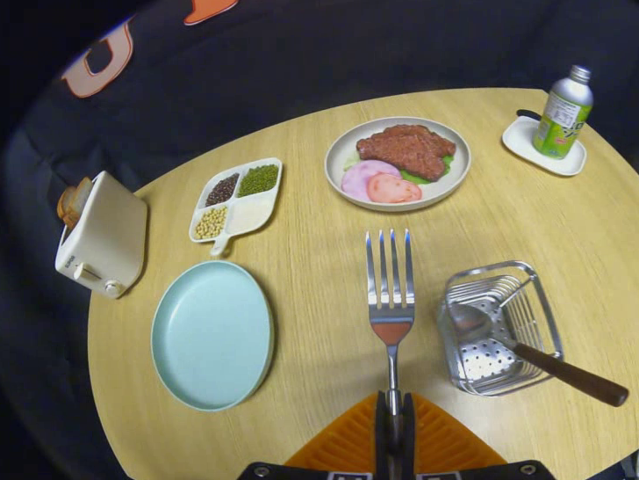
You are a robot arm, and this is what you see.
Locate a plate with one point. Answer 'NOT_FOUND' if you can't see it.
(212, 334)
Find the bottle. Give the pixel, then the depth in inches. Answer 'NOT_FOUND' if you can't see it.
(564, 114), 10 inches
Distance of the surface at (412, 442) from the lens in inches? Round it.
around 3 inches
How far into the scene is the surface at (358, 383), counting from the camera in inches? Round it.
around 10 inches
Point to a divided tray, then give the depth in inches. Answer 'NOT_FOUND' if you can't see it.
(237, 200), 17 inches
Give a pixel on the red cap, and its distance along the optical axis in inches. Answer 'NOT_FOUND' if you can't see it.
NOT_FOUND
